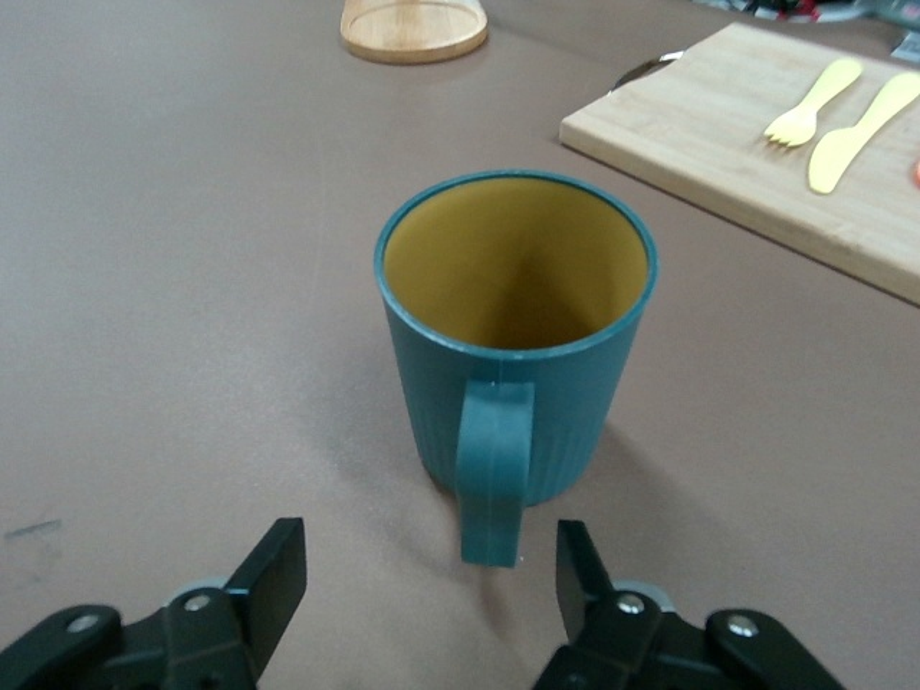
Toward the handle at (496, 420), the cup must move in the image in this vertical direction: down.
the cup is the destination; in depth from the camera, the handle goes farther
